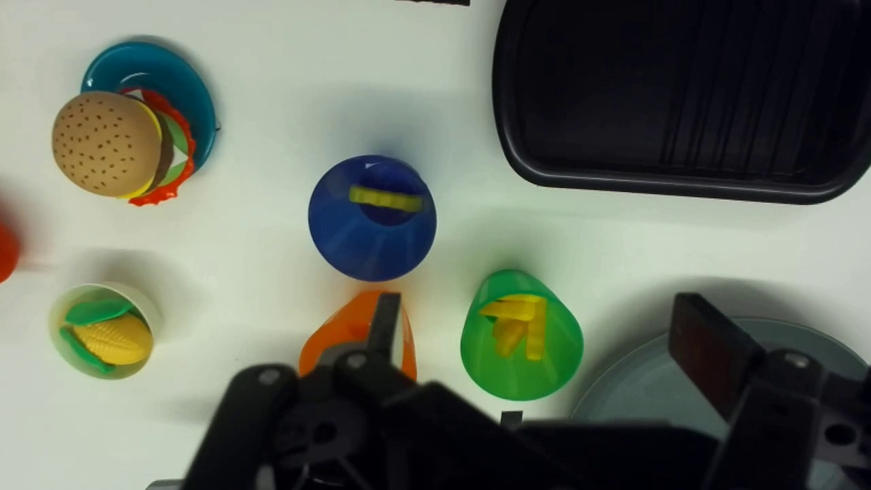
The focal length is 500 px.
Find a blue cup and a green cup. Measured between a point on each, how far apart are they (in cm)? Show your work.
Blue cup: at (373, 239), depth: about 36.3 cm
Green cup: at (515, 378), depth: about 34.4 cm
Offset across the image: about 13.9 cm
Depth offset = 36.3 - 34.4 = 1.9 cm
Straight-line distance = sqrt(offset across the image^2 + depth offset^2) = sqrt(13.9^2 + 1.9^2) = 14.0 cm
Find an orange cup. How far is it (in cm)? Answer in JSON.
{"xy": [346, 327], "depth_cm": 33.1}
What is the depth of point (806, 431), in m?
0.085
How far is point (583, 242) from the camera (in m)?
0.372
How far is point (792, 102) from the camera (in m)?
0.333
